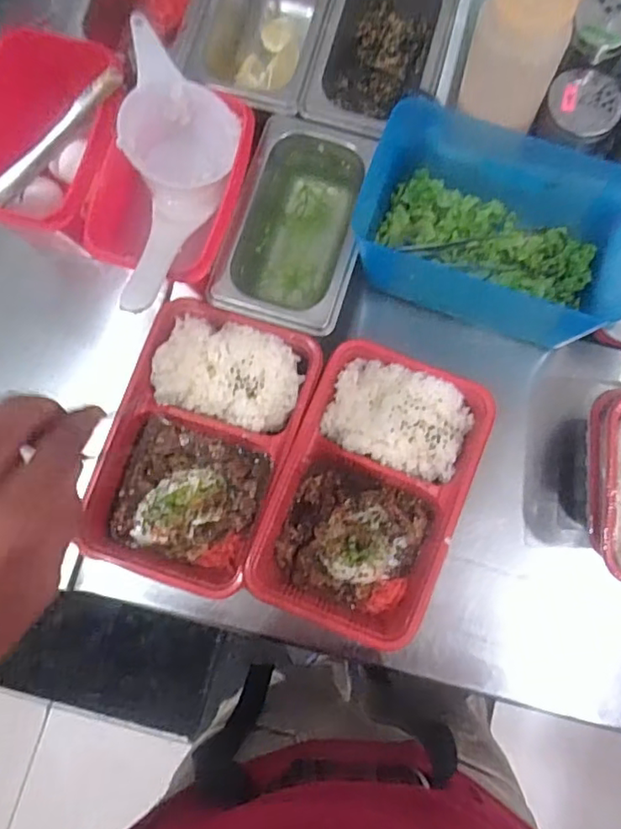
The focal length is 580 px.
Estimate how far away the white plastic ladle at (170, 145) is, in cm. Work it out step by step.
Endpoints: (140, 13), (140, 313)
Actual span ≈ 24.3 cm
Span in the image = 313 − 13 = 300 px
Depth = focal length × actual span ÷ span in the image = 580 × 24.3 ÷ 300 = 47.0 cm
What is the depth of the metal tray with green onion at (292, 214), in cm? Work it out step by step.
Endpoints: (324, 126), (265, 322)
Actual span ≈ 17.4 cm
Span in the image = √((324 − 265)² + (322 − 126)²) = 205 px
Depth = focal length × actual span ÷ span in the image = 580 × 17.4 ÷ 205 = 49.2 cm
